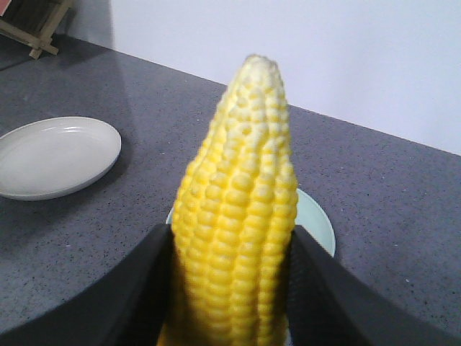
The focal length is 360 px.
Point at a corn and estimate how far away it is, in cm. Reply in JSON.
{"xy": [234, 215], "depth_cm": 9.9}
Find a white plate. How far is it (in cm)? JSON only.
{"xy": [52, 158], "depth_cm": 58.3}
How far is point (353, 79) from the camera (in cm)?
63.4
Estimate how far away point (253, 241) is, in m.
0.100
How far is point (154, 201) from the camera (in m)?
0.511
